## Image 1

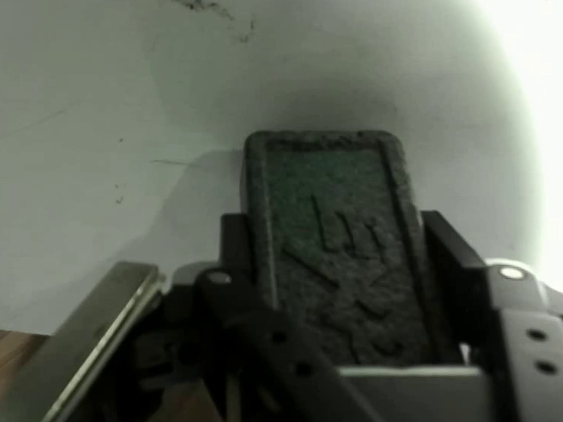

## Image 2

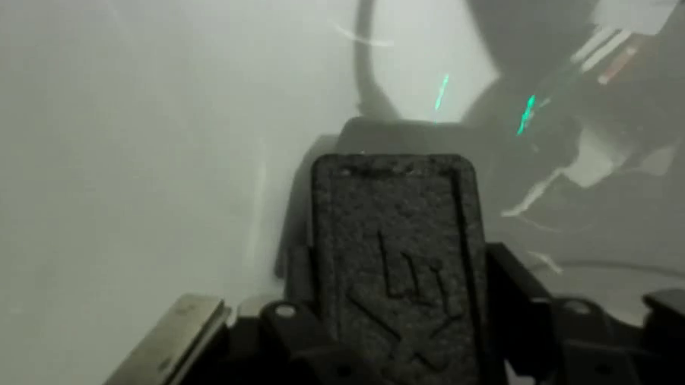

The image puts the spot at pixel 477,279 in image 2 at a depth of 14.9 cm.
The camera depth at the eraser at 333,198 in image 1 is 15.7 cm.
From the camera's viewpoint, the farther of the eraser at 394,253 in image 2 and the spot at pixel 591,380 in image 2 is the eraser at 394,253 in image 2.
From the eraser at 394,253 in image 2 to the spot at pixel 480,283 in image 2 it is 2.4 cm.
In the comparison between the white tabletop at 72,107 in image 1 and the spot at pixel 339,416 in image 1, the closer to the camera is the spot at pixel 339,416 in image 1.
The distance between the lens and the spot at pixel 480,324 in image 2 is 14.1 cm.
